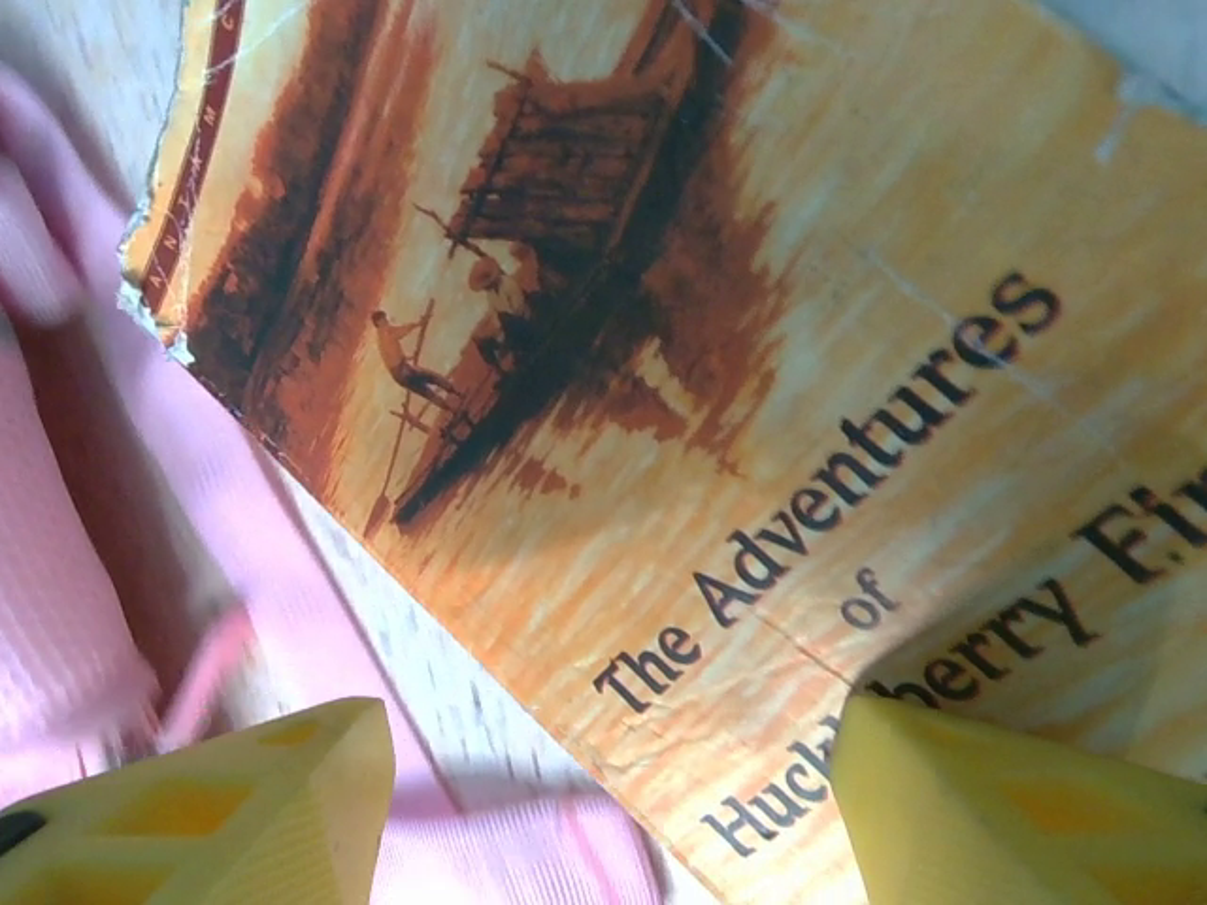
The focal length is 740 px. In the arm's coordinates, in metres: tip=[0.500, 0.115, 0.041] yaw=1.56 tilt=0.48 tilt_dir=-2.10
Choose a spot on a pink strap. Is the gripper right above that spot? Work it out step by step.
Pink strap: at (57, 585)
Going straight down, the gripper lands at: (654, 684)
Offset right in the picture ≈ -0.122 m
Offset up in the picture ≈ 0.000 m
Picture right, in the arm's axes = (cos(yaw), sin(yaw)) = (cos(1.56), sin(1.56)) = (0.011, 1.000)
Picture up, in the arm's axes = (-sin(yaw), cos(yaw)) = (-1.000, 0.011)
Move = offset right * picture right + offset up * picture up = -0.122 * (0.011, 1.000) + 0.000 * (-1.000, 0.011) = (-0.001, -0.122) m
New position = tip + move = (0.500, 0.115) + (-0.001, -0.122) = (0.499, -0.007) m
Length of the move = sqrt((-0.001)^2 + (-0.122)^2) = 0.122 m
Lined up (within 0.02 m)? 0.122 >= 0.02, so no
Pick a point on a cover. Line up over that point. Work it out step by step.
Cover: at (830, 406)
Going straight down, the gripper lands at: (654, 684)
Offset right in the picture ≈ 0.023 m
Offset up in the picture ≈ 0.041 m
Picture right, in the arm's axes = (cos(yaw), sin(yaw)) = (cos(1.56), sin(1.56)) = (0.011, 1.000)
Picture up, in the arm's axes = (-sin(yaw), cos(yaw)) = (-1.000, 0.011)
Move = offset right * picture right + offset up * picture up = 0.023 * (0.011, 1.000) + 0.041 * (-1.000, 0.011) = (-0.041, 0.023) m
New position = tip + move = (0.500, 0.115) + (-0.041, 0.023) = (0.459, 0.138) m
Length of the move = sqrt((-0.041)^2 + 0.023^2) = 0.047 m
Lined up before moving (within 0.02 m)? 0.047 >= 0.02, so no
